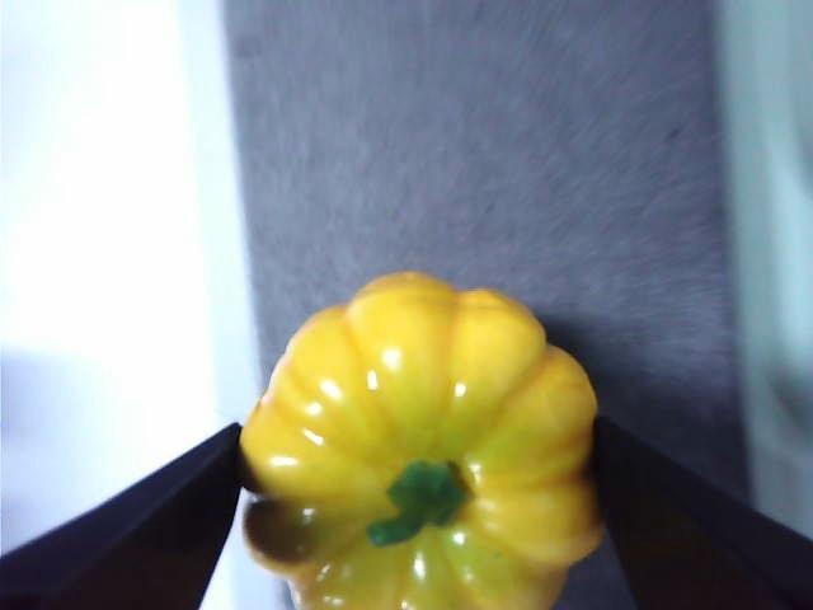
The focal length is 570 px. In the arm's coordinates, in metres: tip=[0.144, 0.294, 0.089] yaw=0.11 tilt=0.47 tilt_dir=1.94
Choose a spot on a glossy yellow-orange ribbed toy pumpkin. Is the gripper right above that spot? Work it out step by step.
Glossy yellow-orange ribbed toy pumpkin: pixel (426, 488)
Where the gripper would land: (421, 440)
Offset right in the picture ≈ 0.002 m
Offset up in the picture ≈ -0.006 m
Picture right, in the arm's axes = (cos(yaw), sin(yaw)) = (cos(0.11), sin(0.11)) = (0.994, 0.110)
Picture up, in the arm's axes = (-sin(yaw), cos(yaw)) = (-0.110, 0.994)
Move = offset right × picture right + offset up × picture up = 0.002 × (0.994, 0.110) + (-0.006) × (-0.110, 0.994) = (0.003, -0.006) m
New position = tip + move = (0.144, 0.294) + (0.003, -0.006) = (0.147, 0.288) m
Distance to move = √(0.003² + (-0.006)²) = 0.007 m
Lined up (within 0.02 m)? 0.007 < 0.02, so yes
